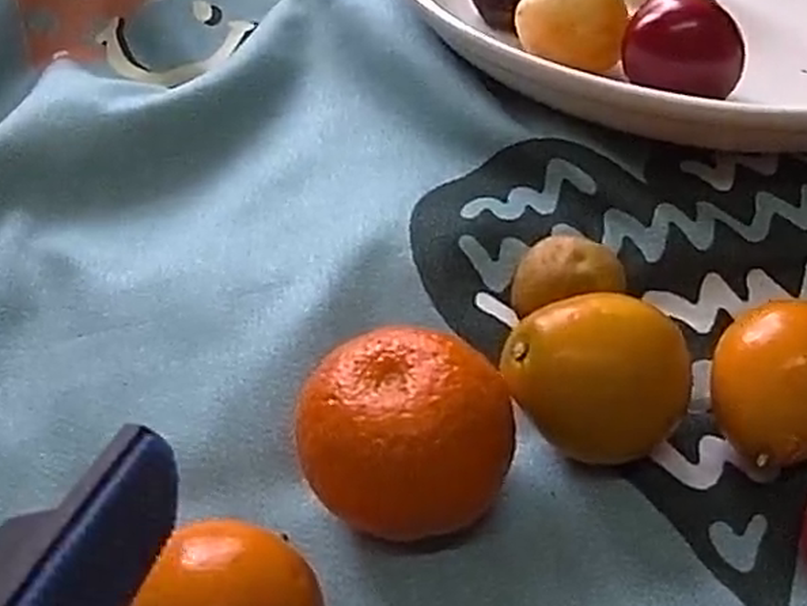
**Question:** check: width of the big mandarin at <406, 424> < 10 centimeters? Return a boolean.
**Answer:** true

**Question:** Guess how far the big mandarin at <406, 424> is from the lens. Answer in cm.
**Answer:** 15.2

